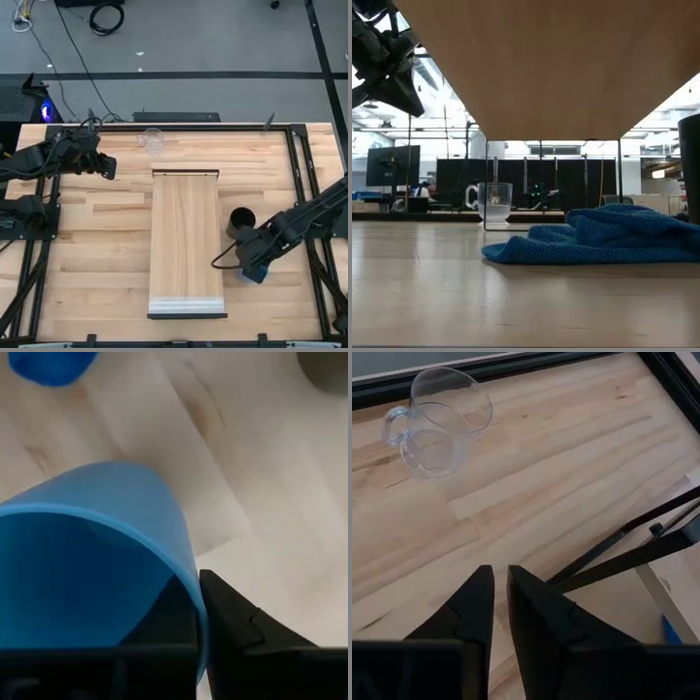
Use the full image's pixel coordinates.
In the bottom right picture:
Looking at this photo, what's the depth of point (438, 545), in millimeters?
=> 293
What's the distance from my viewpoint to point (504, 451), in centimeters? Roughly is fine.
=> 38
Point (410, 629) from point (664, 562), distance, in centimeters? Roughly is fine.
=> 20
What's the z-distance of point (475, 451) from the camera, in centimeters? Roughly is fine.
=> 36
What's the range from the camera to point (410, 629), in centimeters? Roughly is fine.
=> 25
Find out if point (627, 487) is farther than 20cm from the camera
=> Yes
